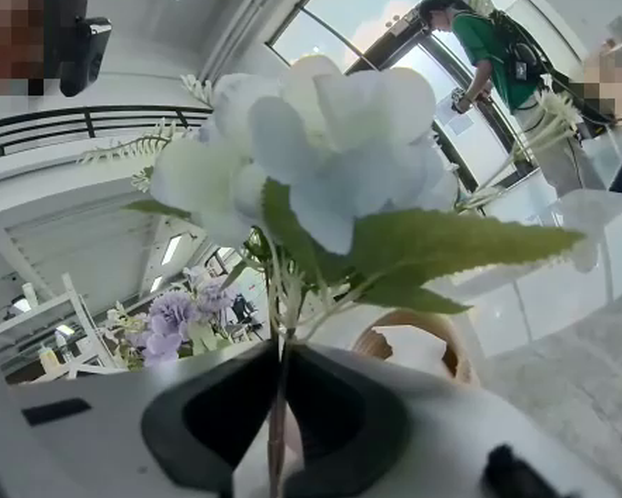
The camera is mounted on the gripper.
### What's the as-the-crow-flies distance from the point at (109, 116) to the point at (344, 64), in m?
Estimated: 3.15 metres.

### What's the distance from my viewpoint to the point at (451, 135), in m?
The depth is 2.32 metres.

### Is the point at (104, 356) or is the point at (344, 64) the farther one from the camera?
The point at (344, 64) is further.

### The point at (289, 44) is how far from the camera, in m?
Around 2.60 metres.

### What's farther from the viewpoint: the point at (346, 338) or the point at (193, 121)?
That would be the point at (193, 121).

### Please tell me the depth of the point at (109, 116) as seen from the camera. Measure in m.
1.51 metres or so.

